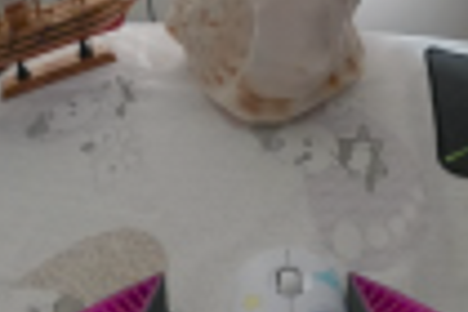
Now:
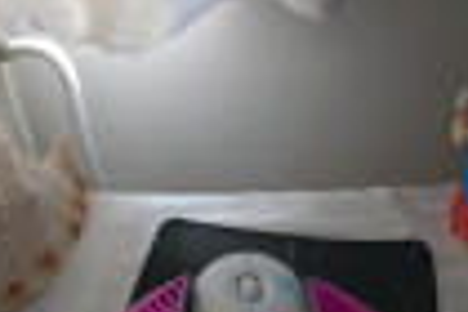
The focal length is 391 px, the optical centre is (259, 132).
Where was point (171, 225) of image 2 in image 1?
[433, 52]
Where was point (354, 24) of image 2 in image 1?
out of view
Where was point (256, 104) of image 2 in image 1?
[427, 6]
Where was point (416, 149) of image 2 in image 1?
out of view
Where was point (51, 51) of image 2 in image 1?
out of view
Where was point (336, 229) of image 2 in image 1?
out of view
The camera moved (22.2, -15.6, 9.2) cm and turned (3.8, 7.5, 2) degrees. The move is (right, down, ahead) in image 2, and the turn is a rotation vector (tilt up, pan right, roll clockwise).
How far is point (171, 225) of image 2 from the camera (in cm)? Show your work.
Match in image 1: (433, 52)
Lens distortion: too large to triangulate
Depth by eye ~ 34.5 cm
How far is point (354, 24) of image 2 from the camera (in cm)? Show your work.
Match in image 1: out of view, so can't triangulate
Depth by eye ~ 52.9 cm
